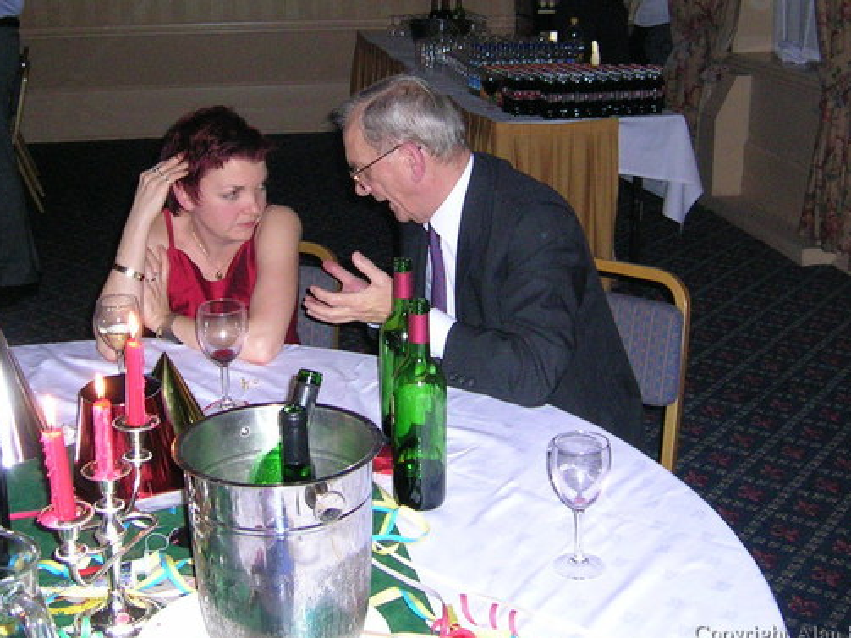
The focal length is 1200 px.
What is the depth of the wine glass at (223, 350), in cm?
196.8
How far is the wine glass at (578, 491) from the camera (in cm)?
147.6
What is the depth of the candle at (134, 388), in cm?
141.7
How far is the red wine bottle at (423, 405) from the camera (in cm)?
164.3
